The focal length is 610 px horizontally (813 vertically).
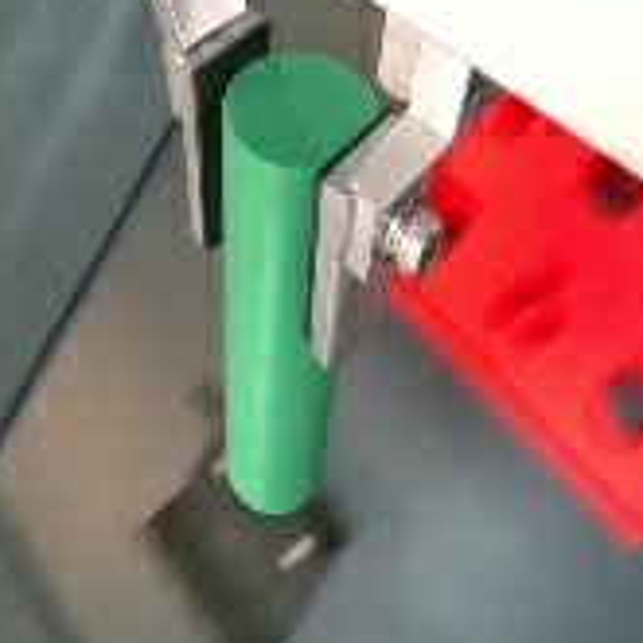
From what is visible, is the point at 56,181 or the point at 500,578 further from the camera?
the point at 56,181

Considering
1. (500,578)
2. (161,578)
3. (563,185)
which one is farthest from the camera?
(161,578)

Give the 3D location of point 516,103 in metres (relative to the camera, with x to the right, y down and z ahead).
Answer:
(0.118, -0.100, 0.396)

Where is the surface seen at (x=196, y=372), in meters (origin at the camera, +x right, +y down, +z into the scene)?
(-0.102, 0.031, 0.490)

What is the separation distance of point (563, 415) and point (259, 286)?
0.277 meters

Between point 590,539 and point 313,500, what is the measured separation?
0.178 metres

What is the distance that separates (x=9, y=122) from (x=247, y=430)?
0.419 m

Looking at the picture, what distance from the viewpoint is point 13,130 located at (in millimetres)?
483

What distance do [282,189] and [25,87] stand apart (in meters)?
0.444

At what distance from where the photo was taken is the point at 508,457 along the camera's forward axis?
415 millimetres

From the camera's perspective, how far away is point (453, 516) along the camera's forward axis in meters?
0.420

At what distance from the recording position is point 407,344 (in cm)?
44.4

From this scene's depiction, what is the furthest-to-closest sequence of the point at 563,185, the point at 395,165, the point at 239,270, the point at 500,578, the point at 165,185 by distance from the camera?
the point at 165,185 → the point at 500,578 → the point at 563,185 → the point at 239,270 → the point at 395,165

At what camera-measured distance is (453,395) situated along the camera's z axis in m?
0.430

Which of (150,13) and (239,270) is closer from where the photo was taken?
(239,270)

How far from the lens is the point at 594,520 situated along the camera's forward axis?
39.6 centimetres

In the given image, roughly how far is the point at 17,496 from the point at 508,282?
0.441 meters

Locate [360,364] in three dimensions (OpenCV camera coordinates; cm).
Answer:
(2.8, 2.4, 45.2)

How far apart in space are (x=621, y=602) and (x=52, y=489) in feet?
1.465

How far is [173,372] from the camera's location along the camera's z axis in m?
0.496

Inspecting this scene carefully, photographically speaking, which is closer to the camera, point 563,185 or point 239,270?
point 239,270

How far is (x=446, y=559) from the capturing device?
1.369ft

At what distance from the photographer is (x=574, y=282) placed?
37.1 cm
